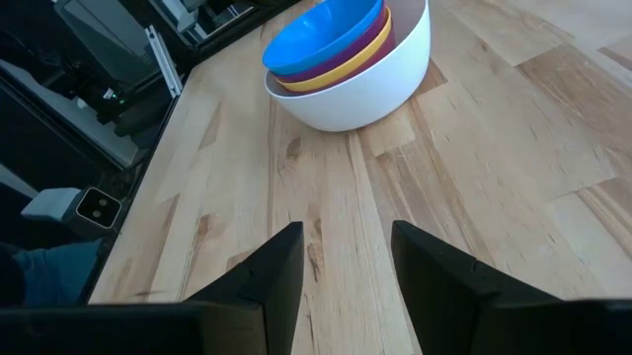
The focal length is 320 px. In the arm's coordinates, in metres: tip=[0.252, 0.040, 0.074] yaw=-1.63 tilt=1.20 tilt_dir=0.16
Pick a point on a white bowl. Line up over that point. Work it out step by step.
White bowl: pixel (350, 105)
Going straight down, the gripper lands at: (426, 325)
Offset right in the picture ≈ -0.010 m
Offset up in the picture ≈ 0.150 m
Picture right, in the arm's axes = (cos(yaw), sin(yaw)) = (cos(-1.63), sin(-1.63)) = (-0.059, -0.998)
Picture up, in the arm's axes = (-sin(yaw), cos(yaw)) = (0.998, -0.059)
Move = offset right · picture right + offset up · picture up = -0.010 · (-0.059, -0.998) + 0.150 · (0.998, -0.059) = (0.150, 0.001) m
Goal = tip + move = (0.252, 0.040) + (0.150, 0.001) = (0.402, 0.041) m
Distance to move = √(0.150² + 0.001²) = 0.150 m
Lined up before the move (within 0.02 m)? 0.150 ≥ 0.02, so no
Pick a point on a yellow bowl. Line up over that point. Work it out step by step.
Yellow bowl: pixel (330, 77)
Going straight down, the gripper lands at: (426, 325)
Offset right in the picture ≈ -0.015 m
Offset up in the picture ≈ 0.163 m
Picture right, in the arm's axes = (cos(yaw), sin(yaw)) = (cos(-1.63), sin(-1.63)) = (-0.059, -0.998)
Picture up, in the arm's axes = (-sin(yaw), cos(yaw)) = (0.998, -0.059)
Move = offset right · picture right + offset up · picture up = -0.015 · (-0.059, -0.998) + 0.163 · (0.998, -0.059) = (0.164, 0.005) m
Goal = tip + move = (0.252, 0.040) + (0.164, 0.005) = (0.416, 0.045) m
Distance to move = √(0.164² + 0.005²) = 0.164 m
Lined up before the move (within 0.02 m)? 0.164 ≥ 0.02, so no
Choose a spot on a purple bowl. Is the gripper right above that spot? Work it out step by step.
Purple bowl: pixel (371, 33)
Going straight down, the gripper lands at: (426, 325)
Offset right in the picture ≈ 0.024 m (measured in the arm's xy plane; from this camera angle, the point appears left of the landing spot)
Offset up in the picture ≈ 0.181 m
Picture right, in the arm's axes = (cos(yaw), sin(yaw)) = (cos(-1.63), sin(-1.63)) = (-0.059, -0.998)
Picture up, in the arm's axes = (-sin(yaw), cos(yaw)) = (0.998, -0.059)
Move = offset right · picture right + offset up · picture up = 0.024 · (-0.059, -0.998) + 0.181 · (0.998, -0.059) = (0.179, -0.035) m
Goal = tip + move = (0.252, 0.040) + (0.179, -0.035) = (0.431, 0.005) m
Distance to move = √(0.179² + (-0.035)²) = 0.182 m
Lined up (within 0.02 m)? 0.182 ≥ 0.02, so no
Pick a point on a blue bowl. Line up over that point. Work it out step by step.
Blue bowl: pixel (330, 26)
Going straight down, the gripper lands at: (426, 325)
Offset right in the picture ≈ -0.013 m
Offset up in the picture ≈ 0.274 m
Picture right, in the arm's axes = (cos(yaw), sin(yaw)) = (cos(-1.63), sin(-1.63)) = (-0.059, -0.998)
Picture up, in the arm's axes = (-sin(yaw), cos(yaw)) = (0.998, -0.059)
Move = offset right · picture right + offset up · picture up = -0.013 · (-0.059, -0.998) + 0.274 · (0.998, -0.059) = (0.274, -0.003) m
Goal = tip + move = (0.252, 0.040) + (0.274, -0.003) = (0.526, 0.037) m
Distance to move = √(0.274² + (-0.003)²) = 0.274 m
Lined up before the move (within 0.02 m)? 0.274 ≥ 0.02, so no
